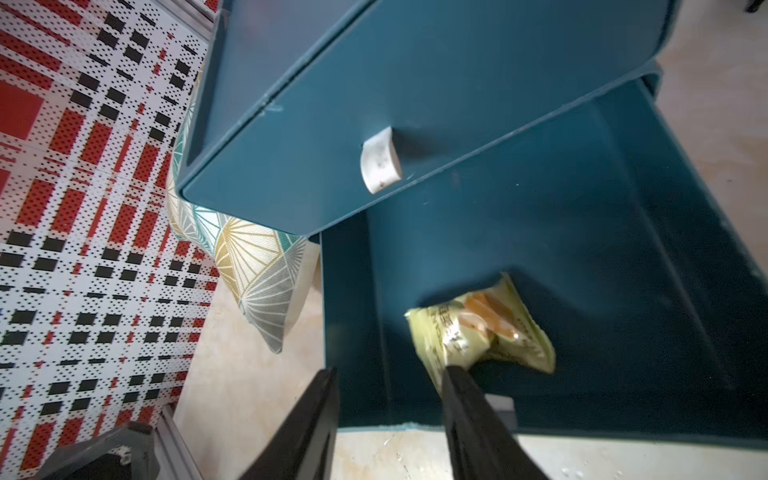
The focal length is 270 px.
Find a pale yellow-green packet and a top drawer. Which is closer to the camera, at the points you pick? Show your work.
Pale yellow-green packet: at (465, 331), depth ≈ 15.1 cm
Top drawer: at (452, 71), depth ≈ 8.6 cm
Comparison: 8.6 < 15.1
Closer: top drawer
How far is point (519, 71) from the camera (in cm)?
8.9
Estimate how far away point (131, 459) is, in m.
0.186
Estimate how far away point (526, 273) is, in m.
0.165
